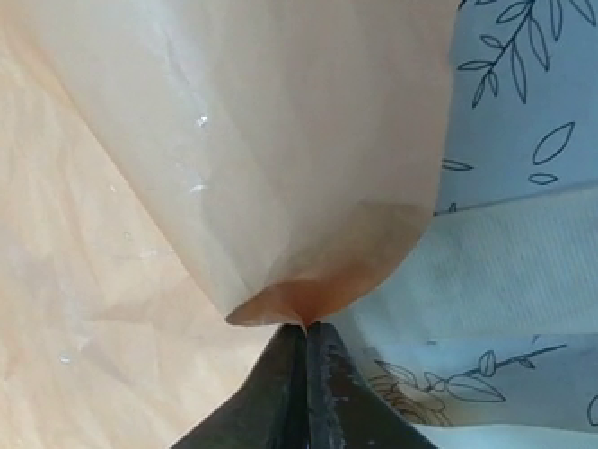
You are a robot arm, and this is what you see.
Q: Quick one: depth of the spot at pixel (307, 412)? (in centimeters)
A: Roughly 10.5 centimeters
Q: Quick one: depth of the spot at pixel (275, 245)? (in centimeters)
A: Roughly 11.9 centimeters
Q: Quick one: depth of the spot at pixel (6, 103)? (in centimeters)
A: Roughly 16.4 centimeters
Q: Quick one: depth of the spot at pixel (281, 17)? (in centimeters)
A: Roughly 10.5 centimeters
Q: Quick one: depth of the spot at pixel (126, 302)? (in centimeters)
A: Roughly 17.0 centimeters
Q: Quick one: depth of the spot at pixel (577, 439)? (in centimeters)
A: Roughly 13.8 centimeters
